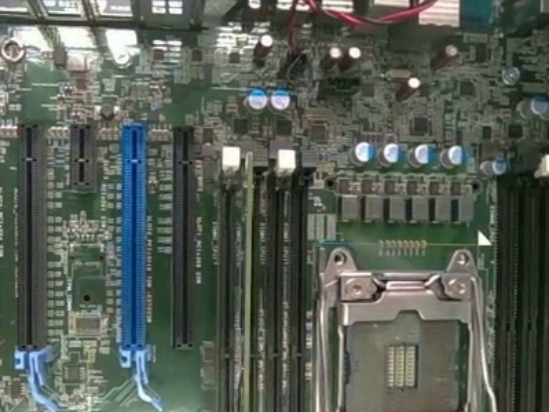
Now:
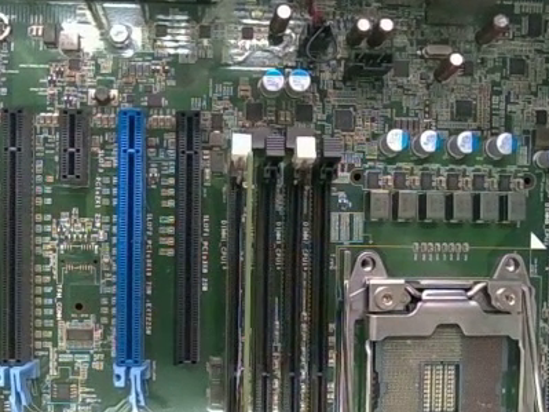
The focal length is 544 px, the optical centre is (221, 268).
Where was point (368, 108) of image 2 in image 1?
[339, 123]
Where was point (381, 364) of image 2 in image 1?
[352, 345]
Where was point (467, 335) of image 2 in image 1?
[424, 319]
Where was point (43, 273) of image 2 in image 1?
[55, 269]
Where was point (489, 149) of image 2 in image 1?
[442, 159]
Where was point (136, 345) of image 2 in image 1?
[140, 331]
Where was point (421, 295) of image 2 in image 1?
[385, 285]
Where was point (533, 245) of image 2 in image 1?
[480, 242]
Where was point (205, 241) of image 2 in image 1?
[199, 240]
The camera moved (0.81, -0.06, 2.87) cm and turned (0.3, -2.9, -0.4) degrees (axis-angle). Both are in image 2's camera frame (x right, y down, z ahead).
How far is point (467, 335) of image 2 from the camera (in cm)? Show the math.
Match in image 1: (424, 319)
Lens distortion: small
Without the rotation = (424, 319) rotated by (-0.3, 2.9, 0.4) degrees = (456, 324)
Parallax in x = 456 - 467 = -11 px
Pixels from centre = 456 - 221 = 235 px
Depth = (focal length * move right - pixels from centre * move ahead) / parallax = (544 * 0.81 - 235 * 2.87) / (-11) = (440.64 - 674.45) / (-11) = -233.81 / (-11) = 21.3 cm
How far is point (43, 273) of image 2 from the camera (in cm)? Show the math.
Match in image 1: (55, 269)
Lens distortion: small
Without the rotation = (55, 269) rotated by (-0.3, 2.9, 0.4) degrees = (85, 271)
Parallax in x = 85 - 43 = 42 px
Pixels from centre = 85 - 221 = -136 px
Depth = (focal length * move right - pixels from centre * move ahead) / parallax = (544 * 0.81 - (-136) * 2.87) / 42 = (440.64 - (-390.32)) / 42 = 830.96 / 42 = 19.8 cm
